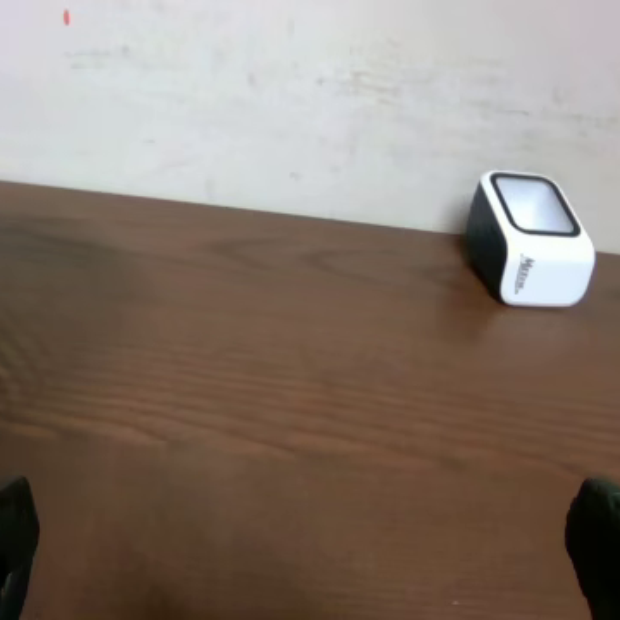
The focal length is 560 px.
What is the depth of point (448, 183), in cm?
58.6
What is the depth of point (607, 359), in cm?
44.8
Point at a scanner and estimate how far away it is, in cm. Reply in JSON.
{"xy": [531, 241], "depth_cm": 47.6}
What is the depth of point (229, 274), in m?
0.48
